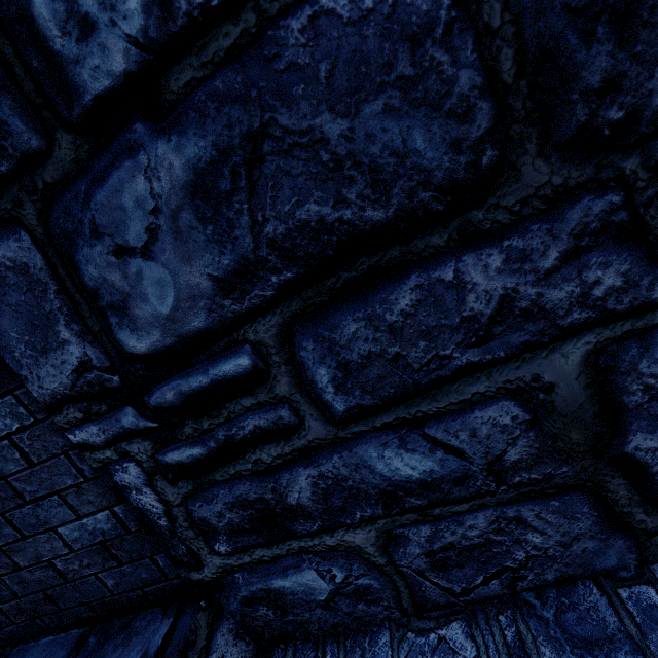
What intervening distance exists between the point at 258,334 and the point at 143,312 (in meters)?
0.37

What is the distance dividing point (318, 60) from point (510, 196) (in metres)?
0.59

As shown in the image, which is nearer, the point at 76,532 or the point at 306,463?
the point at 306,463

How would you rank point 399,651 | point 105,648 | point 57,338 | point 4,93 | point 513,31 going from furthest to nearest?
point 105,648
point 399,651
point 57,338
point 4,93
point 513,31

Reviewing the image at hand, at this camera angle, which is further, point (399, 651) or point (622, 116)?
point (399, 651)

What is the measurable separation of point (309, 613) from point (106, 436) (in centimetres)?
115

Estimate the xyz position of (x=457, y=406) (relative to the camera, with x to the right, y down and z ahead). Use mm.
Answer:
(414, 251, 1064)

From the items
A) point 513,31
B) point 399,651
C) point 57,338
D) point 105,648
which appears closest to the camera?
point 513,31

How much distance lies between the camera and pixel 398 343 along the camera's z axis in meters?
1.01

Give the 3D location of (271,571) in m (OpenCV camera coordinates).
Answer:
(-0.24, 1.01, 1.37)

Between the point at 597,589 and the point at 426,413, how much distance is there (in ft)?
3.26

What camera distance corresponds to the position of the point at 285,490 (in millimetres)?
1230

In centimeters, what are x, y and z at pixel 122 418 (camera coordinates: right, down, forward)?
(-74, 32, 118)

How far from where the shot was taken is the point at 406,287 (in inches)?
37.5

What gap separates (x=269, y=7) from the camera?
0.77 m

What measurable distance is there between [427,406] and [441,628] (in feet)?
3.31

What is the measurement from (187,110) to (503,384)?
1183 mm

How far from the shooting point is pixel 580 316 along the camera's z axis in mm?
943

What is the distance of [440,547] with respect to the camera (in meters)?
1.26

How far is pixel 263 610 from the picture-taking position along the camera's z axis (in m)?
1.46

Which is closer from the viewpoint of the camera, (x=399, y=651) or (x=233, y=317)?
(x=233, y=317)

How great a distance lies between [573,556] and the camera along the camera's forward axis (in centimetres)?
123

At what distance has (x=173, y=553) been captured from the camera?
4.61 ft
